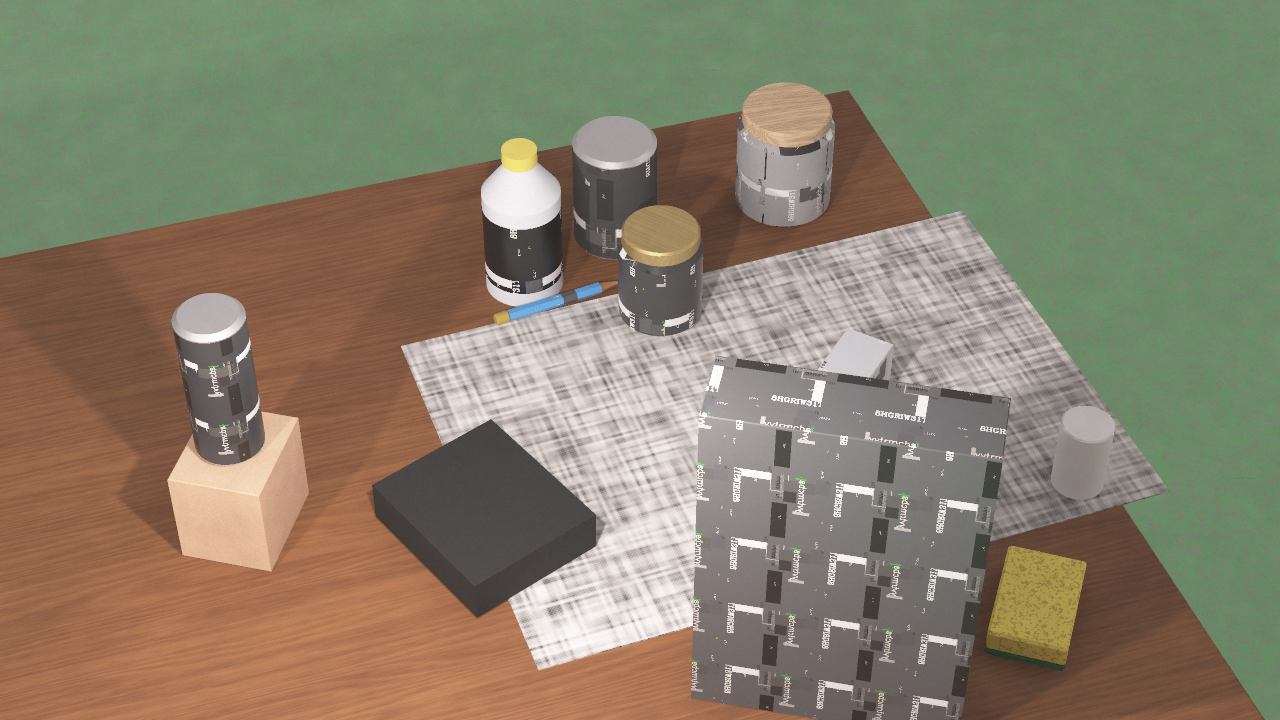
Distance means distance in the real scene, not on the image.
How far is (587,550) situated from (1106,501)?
41.5 cm

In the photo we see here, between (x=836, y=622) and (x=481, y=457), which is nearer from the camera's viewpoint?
(x=836, y=622)

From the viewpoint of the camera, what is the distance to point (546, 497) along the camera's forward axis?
5.694ft

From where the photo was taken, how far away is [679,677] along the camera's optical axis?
1.657 meters

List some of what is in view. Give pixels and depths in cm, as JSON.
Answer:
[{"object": "pencil", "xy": [552, 302], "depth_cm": 194.4}, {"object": "bottle", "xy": [522, 227], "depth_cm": 189.4}]

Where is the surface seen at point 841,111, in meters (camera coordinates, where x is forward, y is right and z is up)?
(2.161, 0.194, 0.239)

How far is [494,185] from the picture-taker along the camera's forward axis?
189.2cm

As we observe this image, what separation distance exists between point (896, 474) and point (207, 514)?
1.829 ft

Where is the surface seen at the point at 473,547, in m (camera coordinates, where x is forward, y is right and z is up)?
(1.698, -0.126, -0.142)

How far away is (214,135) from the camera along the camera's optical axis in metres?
3.521

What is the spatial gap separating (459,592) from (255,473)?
178 mm

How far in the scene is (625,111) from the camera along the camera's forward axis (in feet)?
11.708

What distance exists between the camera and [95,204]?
3396 millimetres

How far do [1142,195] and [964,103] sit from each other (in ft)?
1.109

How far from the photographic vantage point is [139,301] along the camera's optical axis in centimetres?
195.9

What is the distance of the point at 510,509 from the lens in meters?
1.726

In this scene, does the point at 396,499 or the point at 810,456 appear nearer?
the point at 810,456
